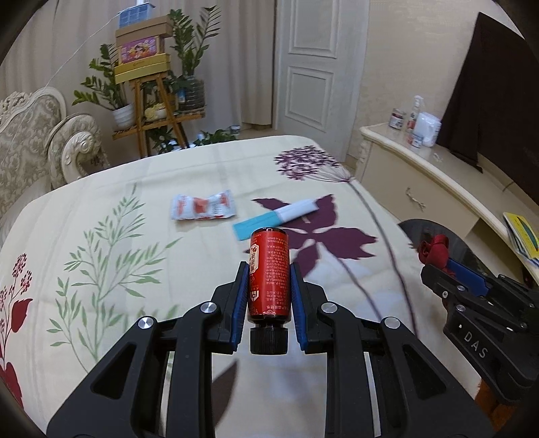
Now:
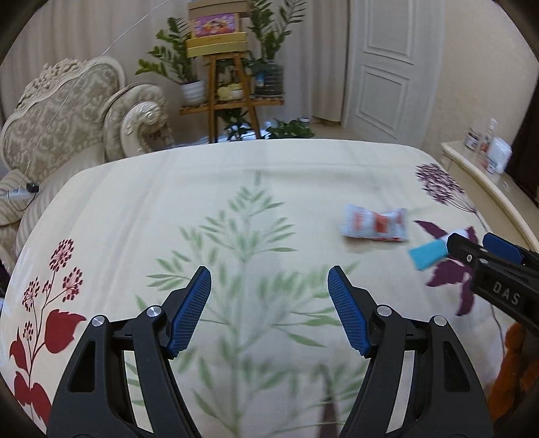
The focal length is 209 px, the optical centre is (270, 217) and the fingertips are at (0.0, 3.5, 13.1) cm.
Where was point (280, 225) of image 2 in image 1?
[137, 220]
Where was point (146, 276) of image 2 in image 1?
[63, 264]
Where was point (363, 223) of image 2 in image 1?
[184, 208]
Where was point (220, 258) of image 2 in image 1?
[100, 246]
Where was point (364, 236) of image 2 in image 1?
[186, 217]
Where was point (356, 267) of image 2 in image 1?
[177, 242]
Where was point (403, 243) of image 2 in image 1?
[230, 219]
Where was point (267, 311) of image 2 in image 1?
[117, 275]
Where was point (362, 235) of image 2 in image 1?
[185, 217]
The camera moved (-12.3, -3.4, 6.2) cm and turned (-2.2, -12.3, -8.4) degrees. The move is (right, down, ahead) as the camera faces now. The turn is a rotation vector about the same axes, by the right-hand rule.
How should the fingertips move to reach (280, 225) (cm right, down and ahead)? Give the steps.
Match in image 1: (137, 220)
Lens distortion: too large to triangulate
Depth ≈ 19.2 cm
Right of the camera = (x - centre x) · depth / focal length = (280 - 270) · 19.2 / 209 = 0.9 cm
Down from the camera = (y - centre y) · depth / focal length = (225 - 217) · 19.2 / 209 = 0.7 cm
Offset = (right, down, depth) - fingertips = (0.9, 0.7, 19.2) - (0.0, 3.5, 13.1) = (0.9, -2.8, 6.1) cm
Would closing now pinch that exact spot? no
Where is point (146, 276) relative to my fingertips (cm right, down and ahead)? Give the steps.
Match in image 1: (63, 264)
Lens distortion: significant, but it mostly cancels in the depth
Without the rotation = (63, 264) rotated by (2.2, 12.3, 8.4) degrees = (135, 226)
Disparity in y = 226 - 276 = -50 px
Pixels from centre = 226 - 217 = 9 px
Depth = (focal length · move down - pixels from centre · move ahead) / disparity = (209 · (-3.4) - 9 · 6.2) / (-50) = (-710.6 - 55.8) / (-50) = -766.4 / (-50) = 15.3 cm
Right of the camera ≈ -10.8 cm
Down from the camera ≈ 5.2 cm
Offset = (right, down, depth) - fingertips = (-10.8, 5.2, 15.3) - (0.0, 3.5, 13.1) = (-10.8, 1.7, 2.2) cm
Would closing now pinch that exact spot? no
